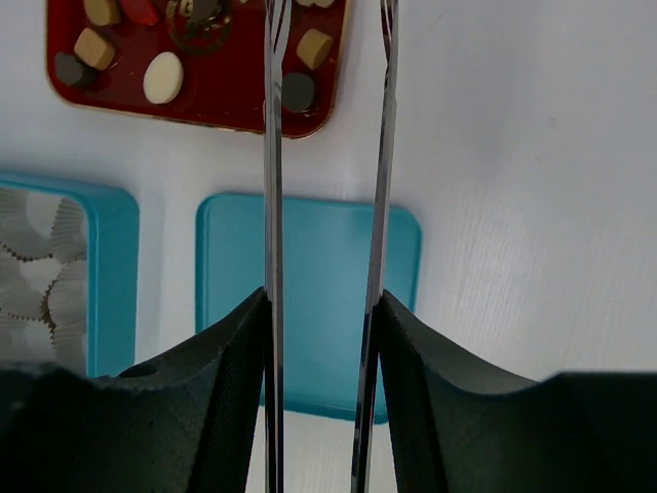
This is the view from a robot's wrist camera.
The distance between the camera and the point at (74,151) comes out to 35 centimetres.
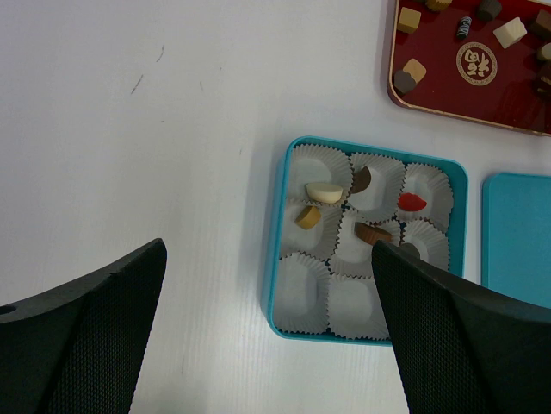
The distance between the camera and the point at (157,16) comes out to 35 centimetres.
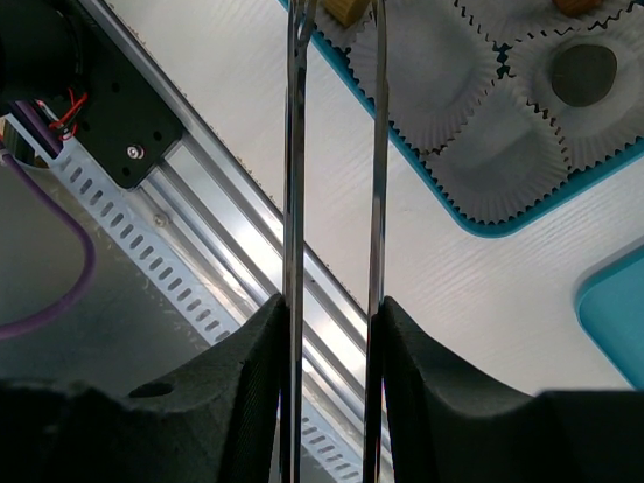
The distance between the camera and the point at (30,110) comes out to 35 centimetres.
